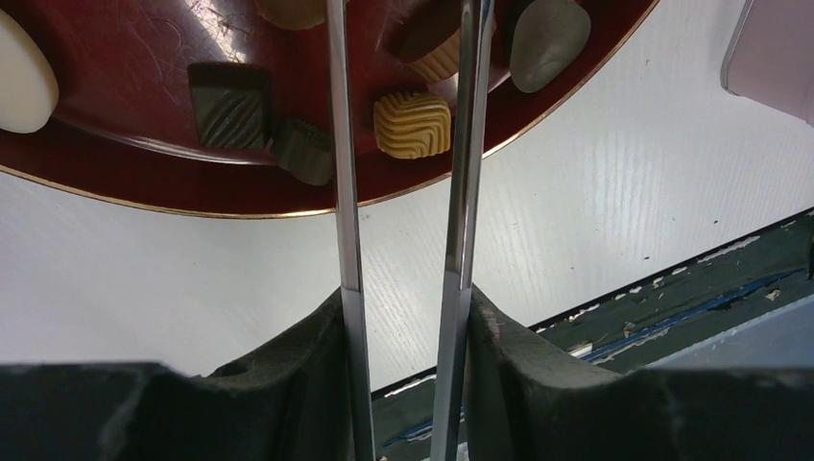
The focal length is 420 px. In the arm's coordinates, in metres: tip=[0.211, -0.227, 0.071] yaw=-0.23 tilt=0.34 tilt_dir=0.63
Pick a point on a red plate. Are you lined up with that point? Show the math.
Red plate: pixel (114, 151)
Spot straight below the gripper: (408, 283)
Error right in the picture ~ -0.097 m
Error up in the picture ~ 0.039 m
Picture right, in the arm's axes = (cos(yaw), sin(yaw)) = (cos(-0.23), sin(-0.23)) = (0.974, -0.228)
Picture up, in the arm's axes = (-sin(yaw), cos(yaw)) = (0.228, 0.974)
Move = error right * picture right + error up * picture up = -0.097 * (0.974, -0.228) + 0.039 * (0.228, 0.974) = (-0.086, 0.060) m
New position = tip + move = (0.211, -0.227) + (-0.086, 0.060) = (0.125, -0.167) m
Distance to move = sqrt((-0.086)**2 + 0.060**2) = 0.105 m
Lined up (within 0.02 m)? 0.105 >= 0.02, so no
